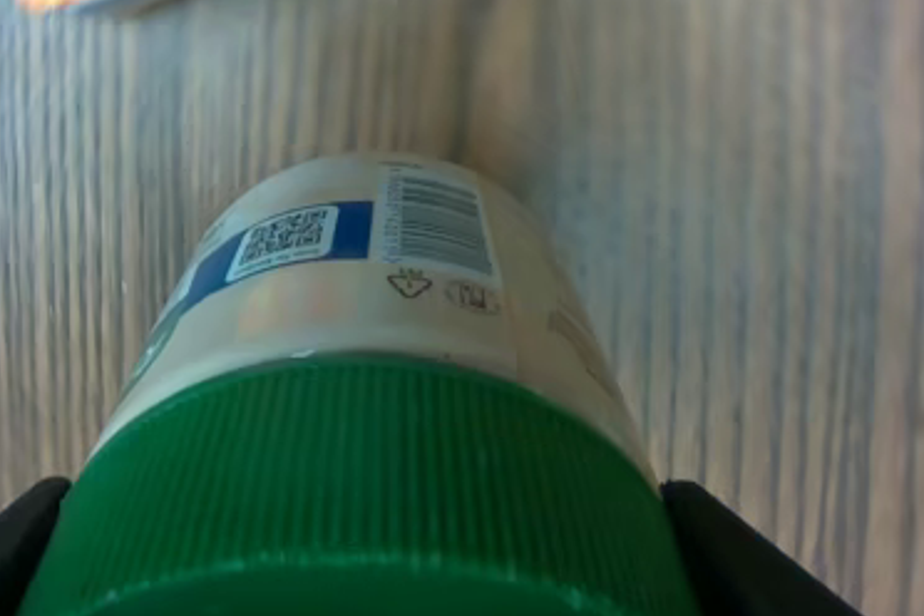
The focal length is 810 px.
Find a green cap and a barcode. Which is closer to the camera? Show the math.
Green cap: at (356, 517), depth ≈ 5.8 cm
Barcode: at (433, 232), depth ≈ 9.9 cm
Depths: 5.8 < 9.9
Closer to the camera: green cap
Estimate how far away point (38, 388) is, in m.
0.187
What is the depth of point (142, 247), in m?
0.179
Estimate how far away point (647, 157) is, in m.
0.174
